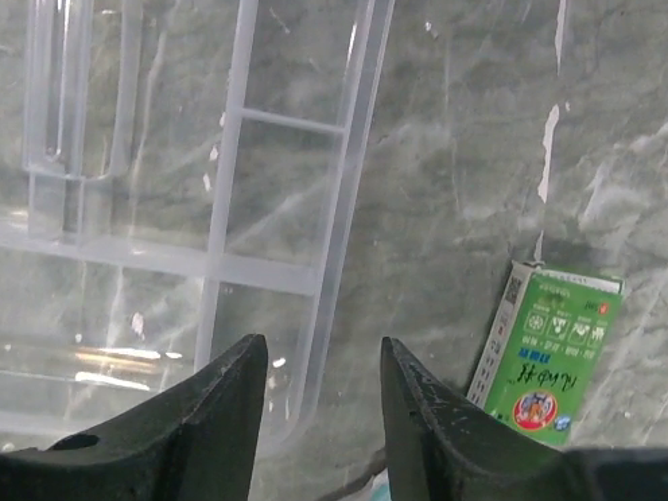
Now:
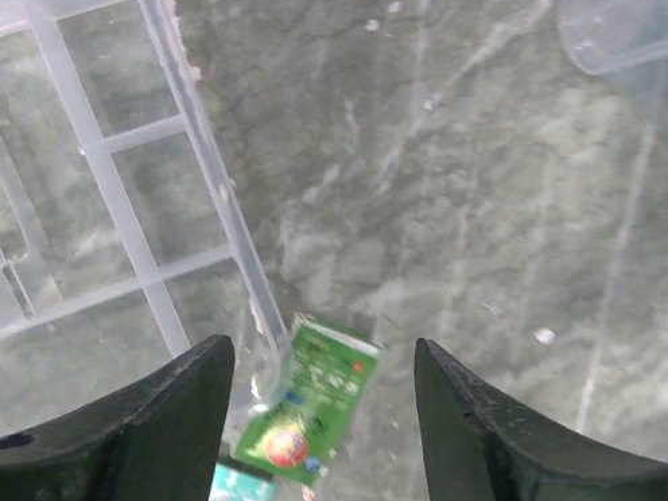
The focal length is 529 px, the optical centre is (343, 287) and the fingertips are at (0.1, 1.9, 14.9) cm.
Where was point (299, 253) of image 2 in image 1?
[604, 205]
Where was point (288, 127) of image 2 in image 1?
[646, 60]
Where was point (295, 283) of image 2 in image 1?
[589, 236]
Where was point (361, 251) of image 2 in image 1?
[666, 220]
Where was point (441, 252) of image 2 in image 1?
out of view
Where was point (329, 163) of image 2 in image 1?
out of view
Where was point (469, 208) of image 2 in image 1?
out of view
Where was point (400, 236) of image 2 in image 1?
out of view
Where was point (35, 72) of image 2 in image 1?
out of view
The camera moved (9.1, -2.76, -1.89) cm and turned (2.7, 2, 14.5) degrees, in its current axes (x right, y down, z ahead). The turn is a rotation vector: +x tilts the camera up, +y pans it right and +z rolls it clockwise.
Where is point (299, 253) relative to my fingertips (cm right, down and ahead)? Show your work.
In image 1: (604, 205)
Lens distortion: small
Without the rotation = (604, 205) rotated by (-2.7, -2, -14.5) degrees = (555, 172)
Disparity in x = 555 - 299 = 256 px
Pixels from centre = 555 - 343 = 212 px
Depth = (focal length × move right - pixels from centre × move ahead) / disparity = (529 × 9.1 - 212 × (-1.89)) / 256 = (4813.9 - (-400.68)) / 256 = 5214.58 / 256 = 20.4 cm
Right of the camera = (x - centre x) × depth / focal length = (299 - 343) × 20.4 / 529 = -1.7 cm
Down from the camera = (y - centre y) × depth / focal length = (253 - 287) × 20.4 / 529 = -1.3 cm
Offset = (right, down, depth) - fingertips = (-1.7, -1.3, 20.4) - (0.1, 1.9, 14.9) = (-1.8, -3.2, 5.5) cm
Between the fingers? no
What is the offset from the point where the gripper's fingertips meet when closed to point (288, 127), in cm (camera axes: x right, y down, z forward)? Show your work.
In image 1: (646, 60)
Lens distortion: small
Without the rotation = (646, 60) rotated by (-2.7, -2, -14.5) degrees = (556, 29)
Disparity in x = 556 - 288 = 268 px
Pixels from centre = 556 - 343 = 213 px
Depth = (focal length × move right - pixels from centre × move ahead) / disparity = (529 × 9.1 - 213 × (-1.89)) / 268 = (4813.9 - (-402.57)) / 268 = 5216.47 / 268 = 19.5 cm
Right of the camera = (x - centre x) × depth / focal length = (288 - 343) × 19.5 / 529 = -2.0 cm
Down from the camera = (y - centre y) × depth / focal length = (127 - 287) × 19.5 / 529 = -5.9 cm
Offset = (right, down, depth) - fingertips = (-2.0, -5.9, 19.5) - (0.1, 1.9, 14.9) = (-2.1, -7.8, 4.6) cm
Between the fingers? no
